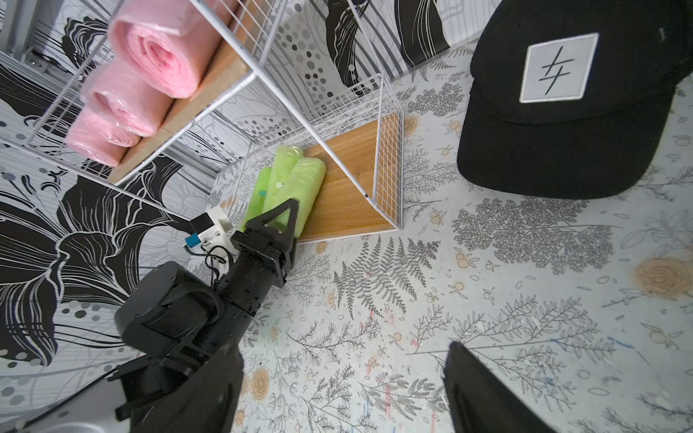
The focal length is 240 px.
If pixels are streamed from the bottom row upward, does the green roll @ (256, 203) arrive before the pale pink roll @ (119, 95)?
[A] no [B] yes

[B] yes

If the pale pink roll @ (119, 95) were pushed to the left in the image, would it end up nearer the photo's centre?
[A] no [B] yes

[A] no

When the black cap @ (578, 68) is spotted before the pale pink roll @ (119, 95) during a straight side-to-side glance across the photo, toward which side, left or right, is the glance moving?
[A] right [B] left

[B] left

Suppose a coordinate system puts the black cap @ (578, 68) at a higher x than the green roll @ (256, 203). Toward which image side, right or left, does x increase?
[A] left [B] right

[B] right

Cutting a taut straight cable from the camera to each object, which object, the green roll @ (256, 203) or the black cap @ (578, 68), gets the longer cable?
[A] the green roll [B] the black cap

[A] the green roll

With focus locked on the black cap @ (578, 68), does the green roll @ (256, 203) sit in front of the focus or behind the focus?
[A] in front of the focus [B] behind the focus

[B] behind the focus

